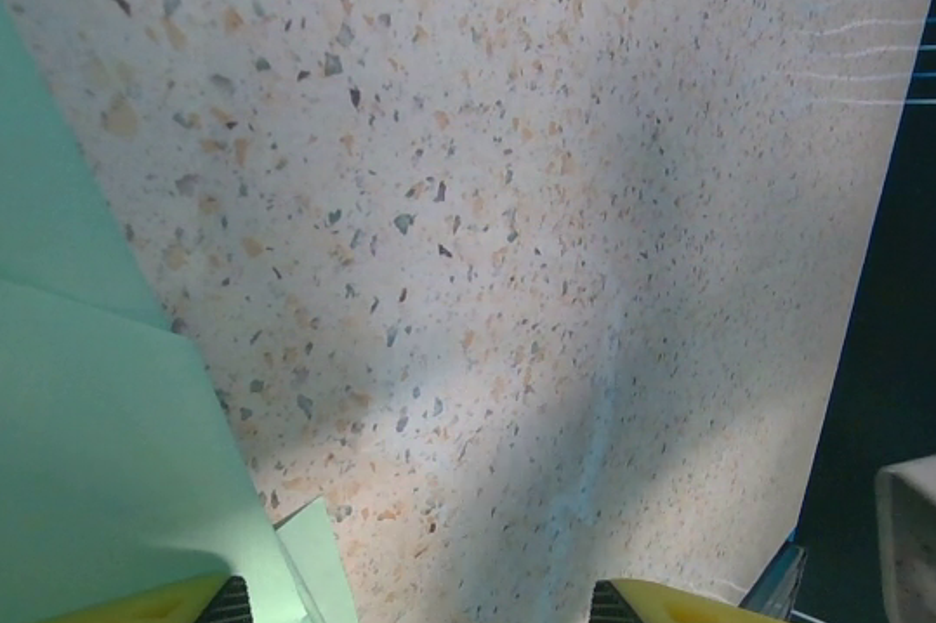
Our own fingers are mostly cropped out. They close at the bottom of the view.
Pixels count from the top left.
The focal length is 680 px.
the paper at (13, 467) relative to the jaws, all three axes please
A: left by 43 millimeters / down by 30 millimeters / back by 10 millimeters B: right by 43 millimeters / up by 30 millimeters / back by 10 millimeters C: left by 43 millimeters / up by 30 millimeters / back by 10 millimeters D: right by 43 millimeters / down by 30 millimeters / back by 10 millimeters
C
